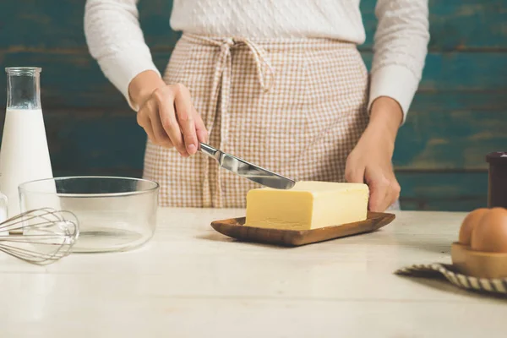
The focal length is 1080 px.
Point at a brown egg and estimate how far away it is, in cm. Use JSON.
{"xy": [471, 225], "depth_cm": 131.8}
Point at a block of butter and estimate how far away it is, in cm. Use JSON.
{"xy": [307, 205], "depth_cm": 151.1}
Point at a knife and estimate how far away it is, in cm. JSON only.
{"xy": [248, 169], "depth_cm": 160.9}
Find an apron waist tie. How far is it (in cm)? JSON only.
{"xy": [224, 95], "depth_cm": 202.7}
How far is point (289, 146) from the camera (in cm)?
203.6
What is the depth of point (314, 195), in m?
1.514
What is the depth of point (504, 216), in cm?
129.2
